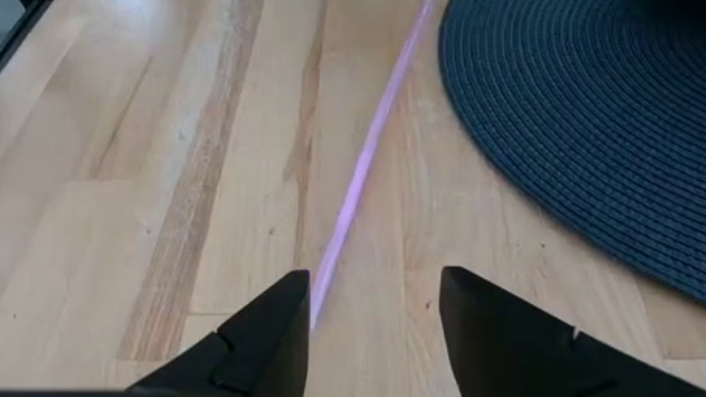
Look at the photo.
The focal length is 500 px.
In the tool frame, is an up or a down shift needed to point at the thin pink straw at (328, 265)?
It's down in the gripper's frame.
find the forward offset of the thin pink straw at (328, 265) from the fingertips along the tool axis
4.2 inches in the pointing direction.
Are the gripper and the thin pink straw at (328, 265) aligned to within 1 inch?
No
